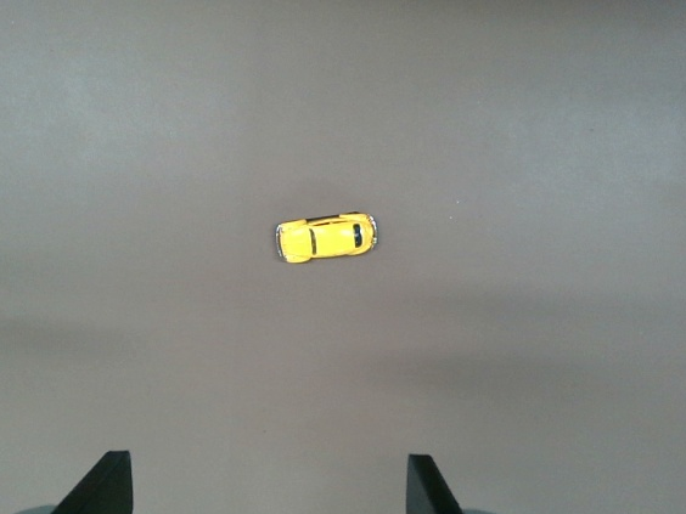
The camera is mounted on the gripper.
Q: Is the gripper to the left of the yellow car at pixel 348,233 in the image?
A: Yes
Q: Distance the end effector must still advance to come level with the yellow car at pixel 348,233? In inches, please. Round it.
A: 14 in
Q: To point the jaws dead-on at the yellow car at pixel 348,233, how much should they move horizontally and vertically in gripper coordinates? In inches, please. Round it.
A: 2 in to the right, 3 in up
